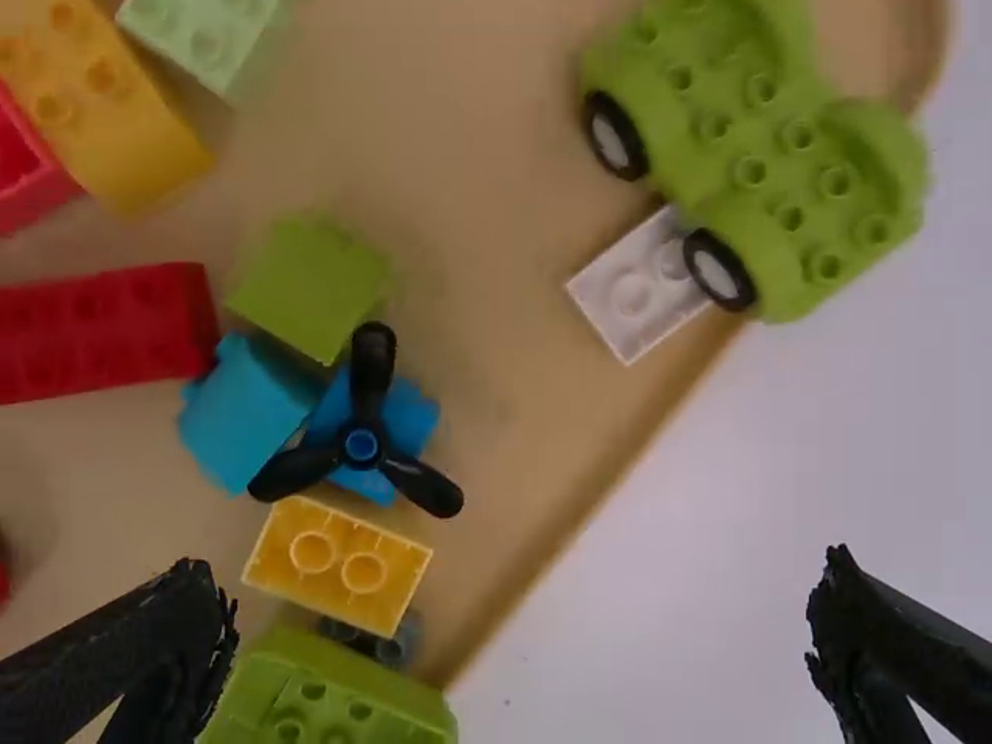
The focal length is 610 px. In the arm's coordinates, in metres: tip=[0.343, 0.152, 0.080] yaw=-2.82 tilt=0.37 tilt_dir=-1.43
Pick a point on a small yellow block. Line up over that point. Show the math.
Small yellow block: pixel (338, 563)
Going straight down, the gripper lands at: (488, 453)
Offset right in the picture ~ -0.045 m
Offset up in the picture ~ -0.028 m
Picture right, in the arm's axes = (cos(yaw), sin(yaw)) = (cos(-2.82), sin(-2.82)) = (-0.949, -0.316)
Picture up, in the arm's axes = (-sin(yaw), cos(yaw)) = (0.316, -0.949)
Move = offset right * picture right + offset up * picture up = -0.045 * (-0.949, -0.316) + (-0.028) * (0.316, -0.949) = (0.034, 0.041) m
Target = tip + move = (0.343, 0.152) + (0.034, 0.041) = (0.377, 0.193) m
Length of the move = sqrt(0.034**2 + 0.041**2) = 0.053 m
Lined up to begin with (within 0.02 m)? 0.053 >= 0.02, so no
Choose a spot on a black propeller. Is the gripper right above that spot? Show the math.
Black propeller: pixel (360, 447)
Going straight down, the gripper lands at: (488, 453)
Offset right in the picture ~ -0.036 m
Offset up in the picture ~ 0.009 m
Picture right, in the arm's axes = (cos(yaw), sin(yaw)) = (cos(-2.82), sin(-2.82)) = (-0.949, -0.316)
Picture up, in the arm's axes = (-sin(yaw), cos(yaw)) = (0.316, -0.949)
Move = offset right * picture right + offset up * picture up = -0.036 * (-0.949, -0.316) + 0.009 * (0.316, -0.949) = (0.037, 0.003) m
Target = tip + move = (0.343, 0.152) + (0.037, 0.003) = (0.380, 0.155) m
Length of the move = sqrt(0.037**2 + 0.003**2) = 0.037 m
Lined up (within 0.02 m)? 0.037 >= 0.02, so no
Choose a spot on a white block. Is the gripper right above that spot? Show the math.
White block: pixel (636, 289)
Going straight down, the gripper lands at: (488, 453)
Offset right in the picture ~ 0.046 m
Offset up in the picture ~ 0.053 m
Picture right, in the arm's axes = (cos(yaw), sin(yaw)) = (cos(-2.82), sin(-2.82)) = (-0.949, -0.316)
Picture up, in the arm's axes = (-sin(yaw), cos(yaw)) = (0.316, -0.949)
Move = offset right * picture right + offset up * picture up = 0.046 * (-0.949, -0.316) + 0.053 * (0.316, -0.949) = (-0.027, -0.065) m
Target = tip + move = (0.343, 0.152) + (-0.027, -0.065) = (0.316, 0.087) m
Length of the move = sqrt((-0.027)**2 + (-0.065)**2) = 0.070 m
Lined up (within 0.02 m)? 0.070 >= 0.02, so no
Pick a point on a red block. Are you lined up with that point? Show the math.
Red block: pixel (109, 332)
Going straight down, the gripper lands at: (488, 453)
Offset right in the picture ~ -0.104 m
Offset up in the picture ~ 0.041 m
Picture right, in the arm's axes = (cos(yaw), sin(yaw)) = (cos(-2.82), sin(-2.82)) = (-0.949, -0.316)
Picture up, in the arm's axes = (-sin(yaw), cos(yaw)) = (0.316, -0.949)
Move = offset right * picture right + offset up * picture up = -0.104 * (-0.949, -0.316) + 0.041 * (0.316, -0.949) = (0.112, -0.006) m
Target = tip + move = (0.343, 0.152) + (0.112, -0.006) = (0.455, 0.146) m
Length of the move = sqrt(0.112**2 + (-0.006)**2) = 0.112 m
Lined up (within 0.02 m)? 0.112 >= 0.02, so no
